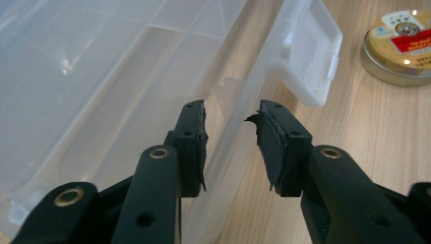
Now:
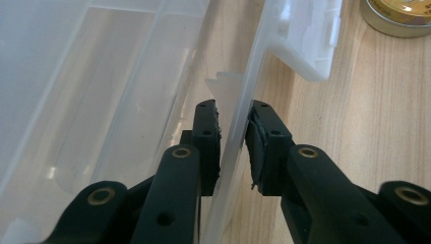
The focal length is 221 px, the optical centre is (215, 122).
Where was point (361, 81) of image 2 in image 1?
[358, 119]
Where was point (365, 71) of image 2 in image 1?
[362, 110]
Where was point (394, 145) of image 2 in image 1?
[387, 182]
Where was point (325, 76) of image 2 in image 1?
[322, 103]
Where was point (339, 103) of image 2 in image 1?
[336, 135]
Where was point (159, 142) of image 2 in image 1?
hidden
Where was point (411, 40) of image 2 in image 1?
[405, 88]
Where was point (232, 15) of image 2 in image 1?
[246, 49]
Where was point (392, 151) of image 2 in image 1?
hidden
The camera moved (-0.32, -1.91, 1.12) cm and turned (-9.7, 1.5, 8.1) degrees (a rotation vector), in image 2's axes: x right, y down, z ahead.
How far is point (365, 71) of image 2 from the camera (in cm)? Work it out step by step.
Match in image 1: (362, 110)
Lens distortion: small
Corrected for the turn = (362, 110) rotated by (9.7, -1.5, -8.1) degrees = (352, 52)
Shift in y = 52 - 71 = -19 px
Pixels from centre = 52 - 122 = -70 px
Depth = (focal length · move down - pixels from centre · move ahead) / shift = (221 · (-1.91) - (-70) · 1.12) / (-19) = (-422.11 - (-78.4)) / (-19) = -343.71 / (-19) = 18.1 cm
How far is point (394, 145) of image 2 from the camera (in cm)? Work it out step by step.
Match in image 1: (387, 182)
Lens distortion: small
Corrected for the turn = (387, 182) rotated by (9.7, -1.5, -8.1) degrees = (378, 119)
Shift in y = 119 - 145 = -26 px
Pixels from centre = 119 - 122 = -3 px
Depth = (focal length · move down - pixels from centre · move ahead) / shift = (221 · (-1.91) - (-3) · 1.12) / (-26) = (-422.11 - (-3.36)) / (-26) = -418.75 / (-26) = 16.1 cm
